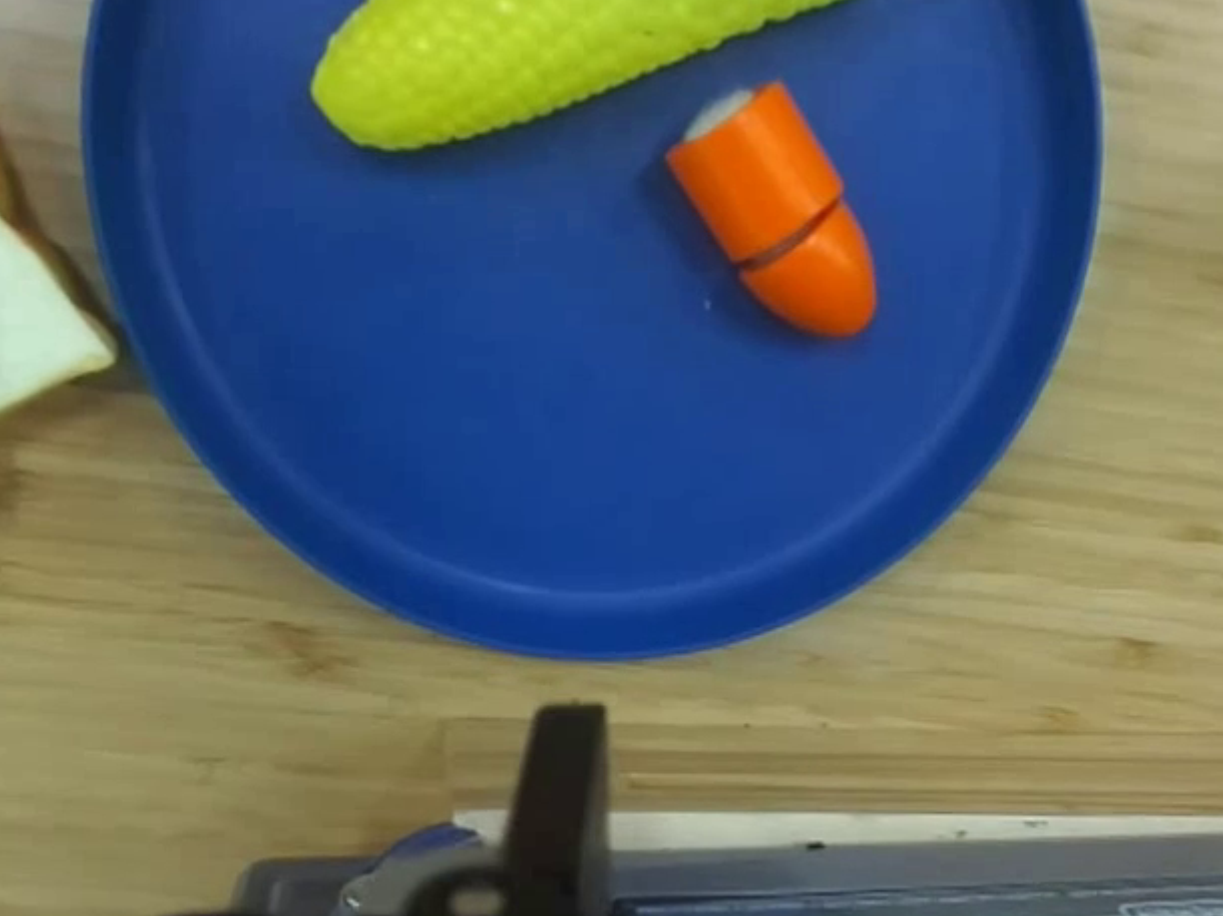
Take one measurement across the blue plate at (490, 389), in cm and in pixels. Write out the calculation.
Real size ≈ 24.0 cm
Opposite edges: (103, 256), (1087, 256)
Apparent size = 1087 − 103 = 984 px
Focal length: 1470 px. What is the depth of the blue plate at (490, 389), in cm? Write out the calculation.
Distance = focal length × real size ÷ apparent size = 1470 × 24.0 ÷ 984 = 35.9 cm
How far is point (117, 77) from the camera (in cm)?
33.3
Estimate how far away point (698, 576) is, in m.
0.40
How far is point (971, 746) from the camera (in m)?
0.43
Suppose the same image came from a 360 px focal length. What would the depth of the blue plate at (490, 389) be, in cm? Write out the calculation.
Distance = focal length × real size ÷ apparent size = 360 × 24.0 ÷ 984 = 8.8 cm
